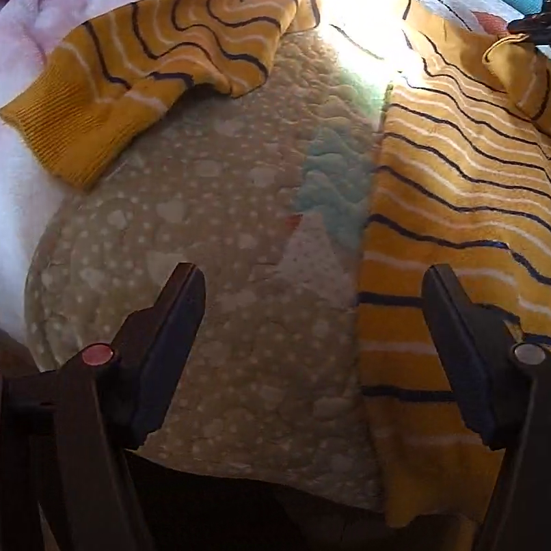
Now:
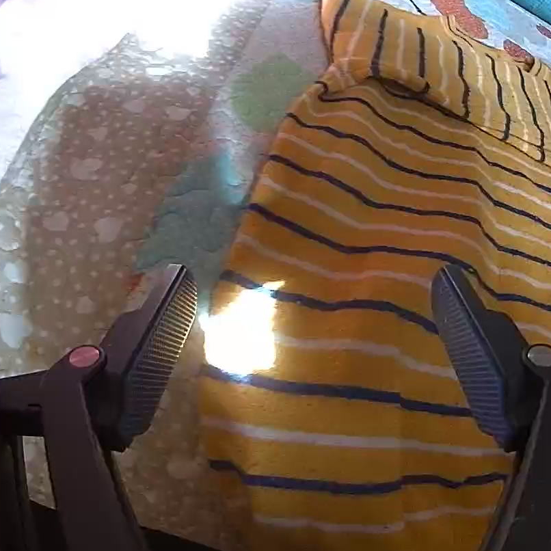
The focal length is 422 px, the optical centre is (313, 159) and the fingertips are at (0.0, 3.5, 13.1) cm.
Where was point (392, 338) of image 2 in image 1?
[511, 270]
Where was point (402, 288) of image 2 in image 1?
[508, 237]
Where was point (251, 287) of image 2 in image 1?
[396, 228]
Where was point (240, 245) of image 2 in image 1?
[381, 195]
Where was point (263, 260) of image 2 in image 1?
[400, 209]
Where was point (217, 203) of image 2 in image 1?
[351, 165]
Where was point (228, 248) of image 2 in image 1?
[370, 199]
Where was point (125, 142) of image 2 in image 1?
[260, 109]
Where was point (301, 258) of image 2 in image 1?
[427, 211]
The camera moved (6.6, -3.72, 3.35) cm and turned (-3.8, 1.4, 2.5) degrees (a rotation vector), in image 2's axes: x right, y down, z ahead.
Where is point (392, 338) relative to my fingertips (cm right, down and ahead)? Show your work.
Match in image 1: (511, 270)
Lens distortion: too large to triangulate
Depth ≈ 17.1 cm
Right of the camera ≈ 3.4 cm
Down from the camera ≈ 7.8 cm
Offset = (right, down, depth) − fingertips = (3.4, 7.8, 17.1) − (0.0, 3.5, 13.1) = (3.4, 4.3, 4.0) cm
Between the fingers? no
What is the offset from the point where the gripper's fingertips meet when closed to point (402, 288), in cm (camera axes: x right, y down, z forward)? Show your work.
Match in image 1: (508, 237)
Lens distortion: too large to triangulate
Depth ≈ 19.0 cm
Right of the camera ≈ 4.2 cm
Down from the camera ≈ 6.1 cm
Offset = (right, down, depth) − fingertips = (4.2, 6.1, 19.0) − (0.0, 3.5, 13.1) = (4.2, 2.6, 5.9) cm
Between the fingers? no
